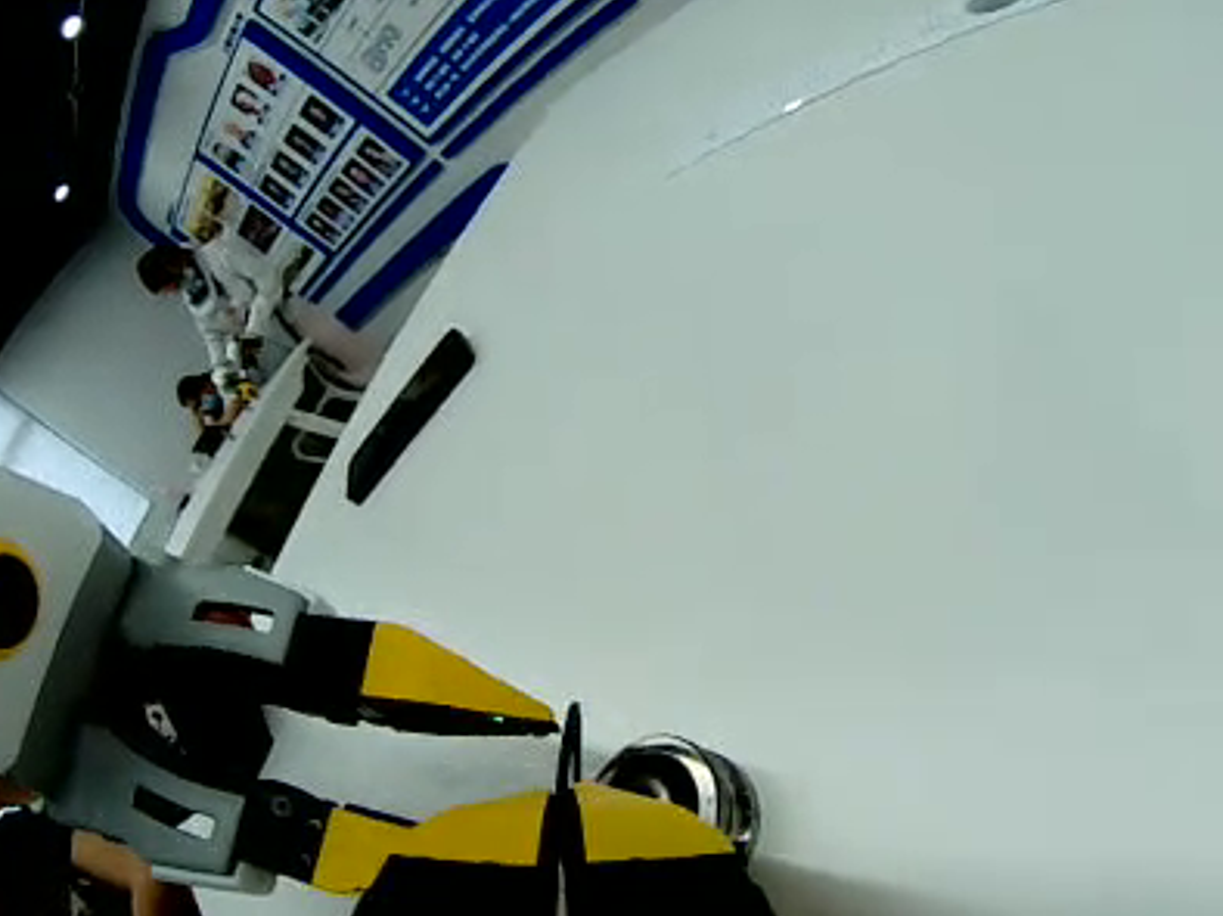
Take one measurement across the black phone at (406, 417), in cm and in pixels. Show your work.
Physical span ~ 15.3 cm
Endpoints: (348, 494), (466, 339)
Span in pixels = sqrt((466 - 348)**2 + (494 - 339)**2) = 195 px
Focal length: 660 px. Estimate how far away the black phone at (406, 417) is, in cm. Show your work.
Distance = focal length * physical span / span in pixels = 660 * 15.3 / 195 = 51.8 cm
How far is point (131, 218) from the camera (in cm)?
342.2
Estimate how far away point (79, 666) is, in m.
0.133
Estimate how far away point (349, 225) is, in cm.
297.2
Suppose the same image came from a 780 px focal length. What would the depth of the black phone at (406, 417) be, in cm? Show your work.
Distance = focal length * physical span / span in pixels = 780 * 15.3 / 195 = 61.2 cm
